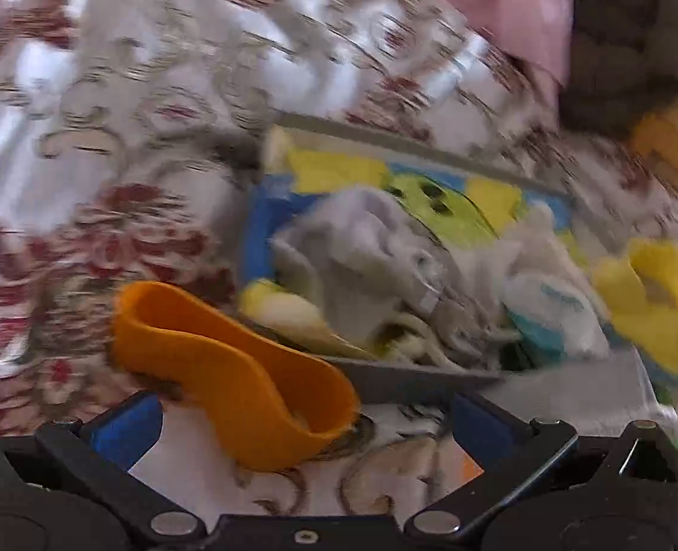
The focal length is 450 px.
Checking: how far is the point at (539, 398) from my camera right now? No need to be exact.
Approximately 19 cm.
Locate a grey tray with one point.
(427, 383)
